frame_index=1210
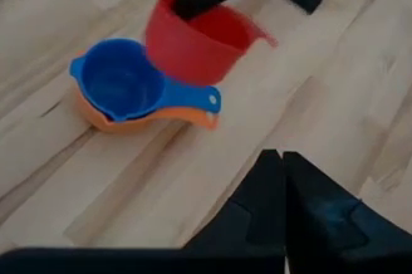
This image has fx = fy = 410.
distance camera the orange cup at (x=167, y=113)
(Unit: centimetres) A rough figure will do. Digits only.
39

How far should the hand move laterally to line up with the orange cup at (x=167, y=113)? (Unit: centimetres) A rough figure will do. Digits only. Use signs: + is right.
-9

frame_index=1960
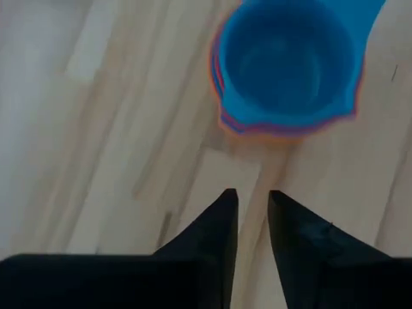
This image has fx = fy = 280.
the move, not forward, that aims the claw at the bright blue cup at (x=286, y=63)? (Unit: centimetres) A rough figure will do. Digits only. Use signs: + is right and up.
2, 5

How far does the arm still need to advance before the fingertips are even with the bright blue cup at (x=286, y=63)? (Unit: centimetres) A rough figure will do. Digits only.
8

